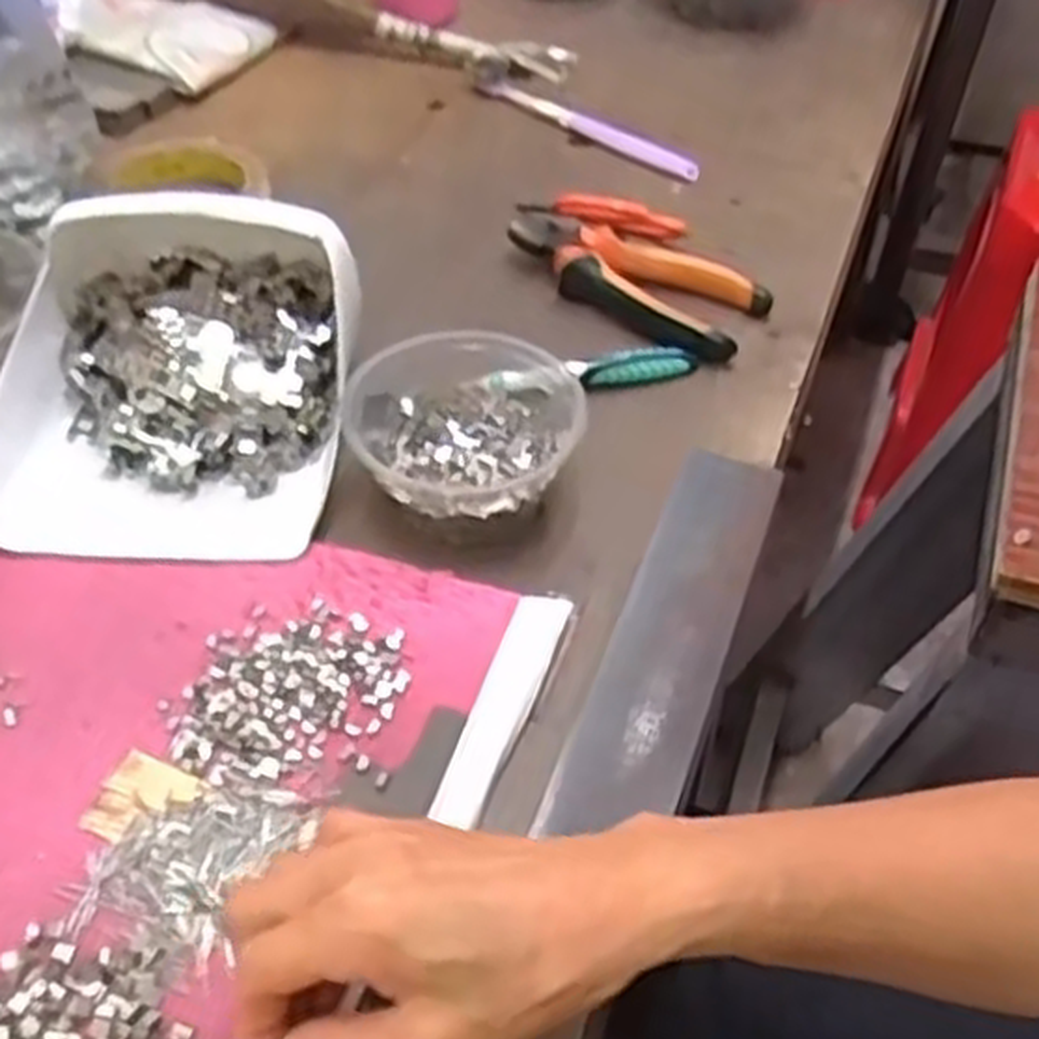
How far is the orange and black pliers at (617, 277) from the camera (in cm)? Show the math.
Edge pixels: (511, 219), (763, 318)
Actual size parallel to the image plane ≈ 14.9 cm
Size in pixels = √((763 - 511)² + (318 - 219)²) = 271 px
Focal length ≈ 1200 px
Depth = focal length × actual size / size in pixels = 1200 × 14.9 / 271 = 66.0 cm
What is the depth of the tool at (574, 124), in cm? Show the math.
Edge pixels: (477, 80), (699, 176)
Actual size parallel to the image plane ≈ 16.0 cm
Size in pixels = √((699 - 477)² + (176 - 80)²) = 242 px
Depth = focal length × actual size / size in pixels = 1200 × 16.0 / 242 = 79.3 cm
